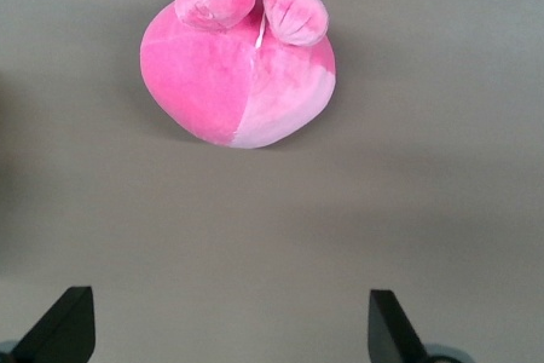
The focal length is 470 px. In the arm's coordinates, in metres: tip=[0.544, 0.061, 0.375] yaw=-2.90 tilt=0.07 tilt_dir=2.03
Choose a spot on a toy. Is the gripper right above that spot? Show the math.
Toy: pixel (238, 57)
Where the gripper would land: (248, 143)
Gap right in the picture ≈ -0.005 m
Gap up in the picture ≈ 0.079 m
Picture right, in the arm's axes = (cos(yaw), sin(yaw)) = (cos(-2.90), sin(-2.90)) = (-0.971, -0.239)
Picture up, in the arm's axes = (-sin(yaw), cos(yaw)) = (0.239, -0.971)
Move = gap right × picture right + gap up × picture up = -0.005 × (-0.971, -0.239) + 0.079 × (0.239, -0.971) = (0.024, -0.076) m
Goal = tip + move = (0.544, 0.061) + (0.024, -0.076) = (0.568, -0.015) m
Distance to move = √(0.024² + (-0.076)²) = 0.080 m
Lined up (within 0.02 m)? 0.080 ≥ 0.02, so no
